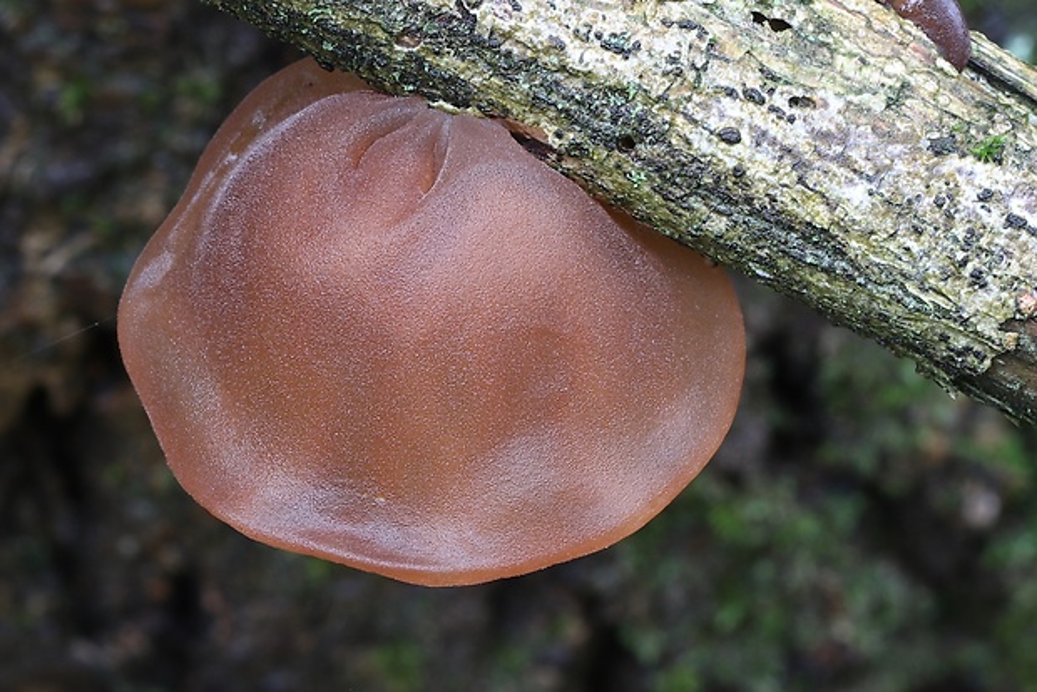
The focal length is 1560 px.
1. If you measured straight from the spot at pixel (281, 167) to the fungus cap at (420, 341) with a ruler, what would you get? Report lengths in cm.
2.0 centimeters.
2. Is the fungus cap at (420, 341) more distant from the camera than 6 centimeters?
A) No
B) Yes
B
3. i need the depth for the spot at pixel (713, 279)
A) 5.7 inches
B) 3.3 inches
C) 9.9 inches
A
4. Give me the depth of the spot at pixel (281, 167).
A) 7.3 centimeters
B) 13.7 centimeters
B
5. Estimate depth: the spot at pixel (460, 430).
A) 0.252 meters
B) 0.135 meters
B
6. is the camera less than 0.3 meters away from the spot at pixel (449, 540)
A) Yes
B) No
A
